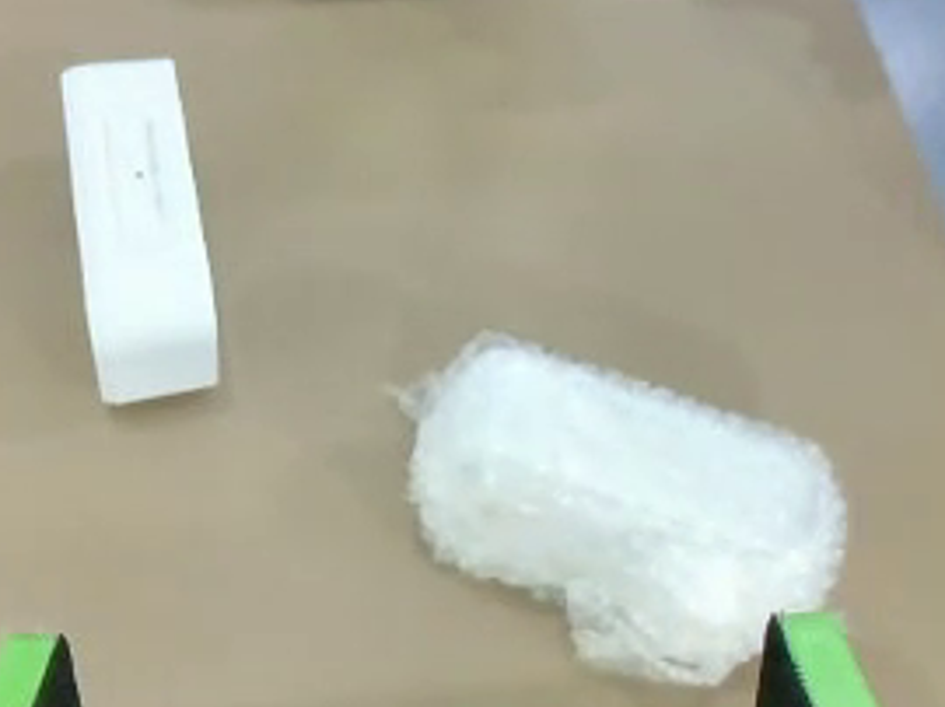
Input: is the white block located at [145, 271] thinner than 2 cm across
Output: no
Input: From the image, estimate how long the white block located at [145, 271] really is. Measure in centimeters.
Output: 13.6
